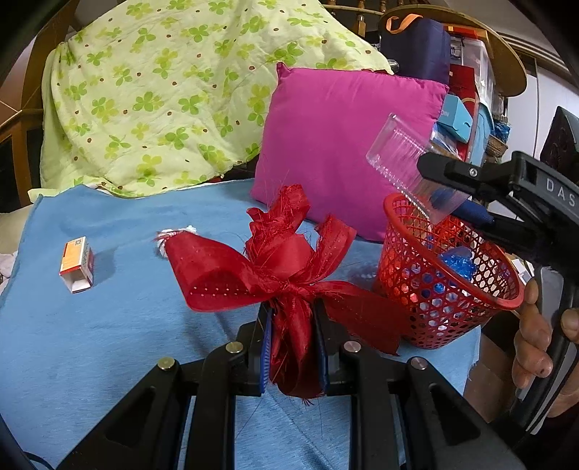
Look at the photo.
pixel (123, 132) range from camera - 0.599 metres
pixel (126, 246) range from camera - 0.345 metres
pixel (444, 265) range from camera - 0.162 metres
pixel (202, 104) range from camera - 0.735 metres
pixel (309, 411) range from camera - 0.170 metres
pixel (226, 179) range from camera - 0.828 metres
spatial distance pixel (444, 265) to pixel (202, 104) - 0.981 metres
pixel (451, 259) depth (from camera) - 0.253 metres
